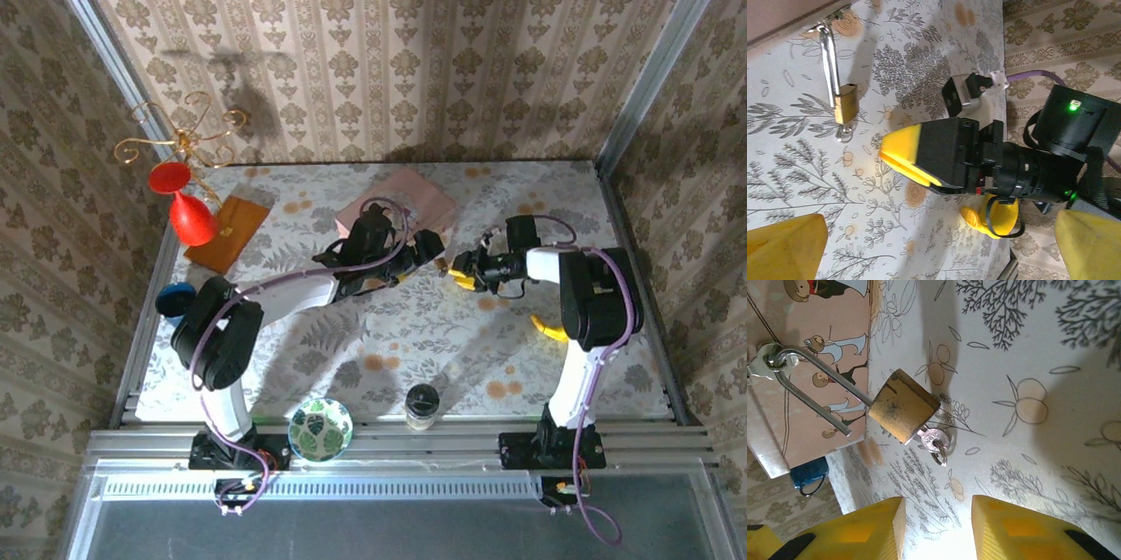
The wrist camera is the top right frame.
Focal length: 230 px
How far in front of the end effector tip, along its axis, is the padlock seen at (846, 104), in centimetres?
I'd say 11.4 centimetres.
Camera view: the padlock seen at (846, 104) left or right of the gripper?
Left, that's it.
